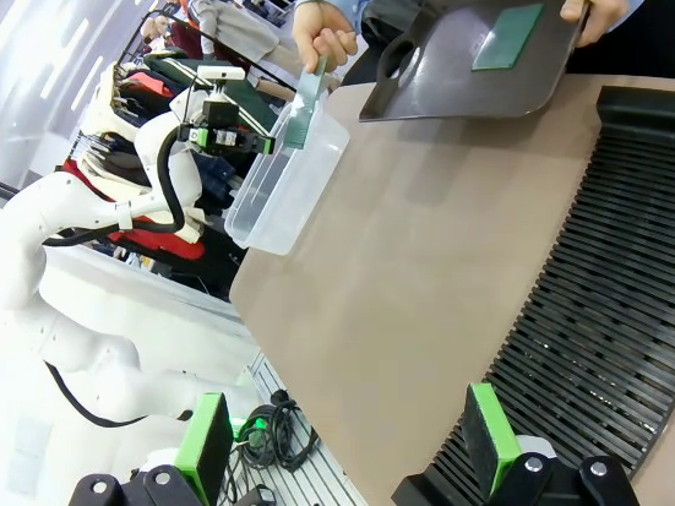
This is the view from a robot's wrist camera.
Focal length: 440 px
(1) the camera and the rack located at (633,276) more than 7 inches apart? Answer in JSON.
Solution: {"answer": true}
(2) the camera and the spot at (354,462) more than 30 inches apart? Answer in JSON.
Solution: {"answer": false}
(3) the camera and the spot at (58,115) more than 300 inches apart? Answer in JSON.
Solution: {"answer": false}
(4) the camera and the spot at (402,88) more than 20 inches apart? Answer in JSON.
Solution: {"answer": true}
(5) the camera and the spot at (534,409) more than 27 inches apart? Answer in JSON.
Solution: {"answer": false}
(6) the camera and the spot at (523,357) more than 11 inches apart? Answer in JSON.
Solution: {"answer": true}
